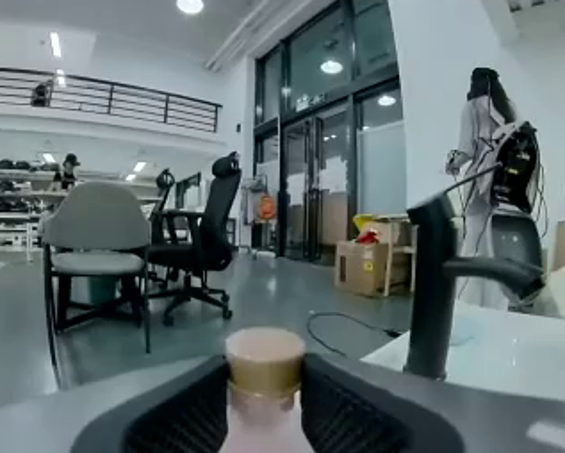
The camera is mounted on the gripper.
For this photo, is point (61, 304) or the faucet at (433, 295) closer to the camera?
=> The faucet at (433, 295)
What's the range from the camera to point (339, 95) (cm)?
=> 389.1 centimeters
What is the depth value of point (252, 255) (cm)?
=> 501.9 centimeters
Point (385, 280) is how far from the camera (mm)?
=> 2443 millimeters
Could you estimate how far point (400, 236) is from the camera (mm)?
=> 2582 millimeters
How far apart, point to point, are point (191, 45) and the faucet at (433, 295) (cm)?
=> 731.2 centimeters
